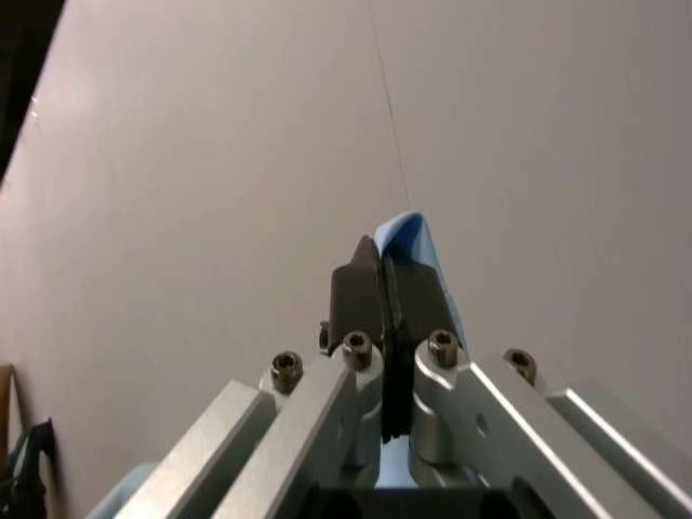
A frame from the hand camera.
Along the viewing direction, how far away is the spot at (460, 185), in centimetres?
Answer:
Estimated at 51.9 centimetres.
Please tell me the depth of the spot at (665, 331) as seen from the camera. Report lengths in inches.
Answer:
Estimated at 15.3 inches.
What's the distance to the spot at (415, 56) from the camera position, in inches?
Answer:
I'd estimate 21.4 inches.
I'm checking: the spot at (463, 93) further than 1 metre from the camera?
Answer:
no
